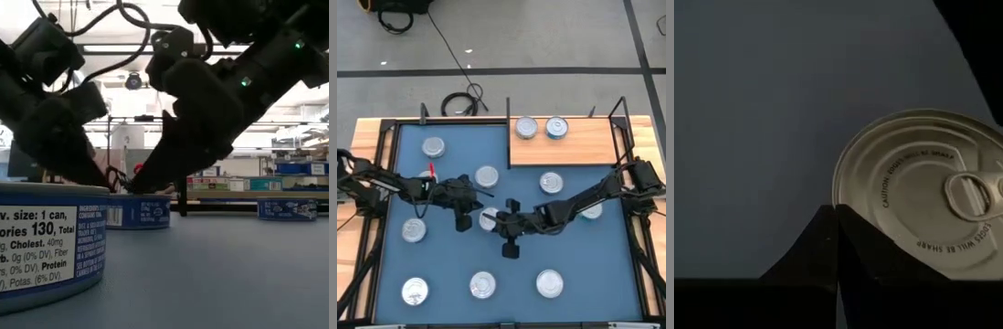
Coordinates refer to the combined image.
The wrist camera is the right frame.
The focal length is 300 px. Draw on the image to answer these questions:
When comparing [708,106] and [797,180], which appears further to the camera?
[708,106]

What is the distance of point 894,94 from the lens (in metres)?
0.18

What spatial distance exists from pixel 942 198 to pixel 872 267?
0.233 ft

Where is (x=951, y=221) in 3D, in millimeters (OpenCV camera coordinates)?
(44, 23, 122)

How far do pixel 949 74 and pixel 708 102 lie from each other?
5.95 inches

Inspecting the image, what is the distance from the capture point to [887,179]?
0.415ft

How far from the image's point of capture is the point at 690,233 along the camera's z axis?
0.442 ft

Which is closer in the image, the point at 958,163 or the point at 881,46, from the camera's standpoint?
the point at 958,163

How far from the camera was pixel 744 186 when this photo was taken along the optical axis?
0.15 m

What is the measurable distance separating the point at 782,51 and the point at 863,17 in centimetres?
6.6

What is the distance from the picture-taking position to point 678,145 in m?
0.16

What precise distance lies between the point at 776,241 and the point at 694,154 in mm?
68

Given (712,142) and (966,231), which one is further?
(712,142)

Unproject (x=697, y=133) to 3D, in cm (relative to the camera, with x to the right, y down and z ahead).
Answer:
(-8.2, -1.8, 16.3)

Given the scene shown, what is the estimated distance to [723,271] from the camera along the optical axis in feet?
0.42

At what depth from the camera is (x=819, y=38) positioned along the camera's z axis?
0.676 ft

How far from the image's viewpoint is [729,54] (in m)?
0.20
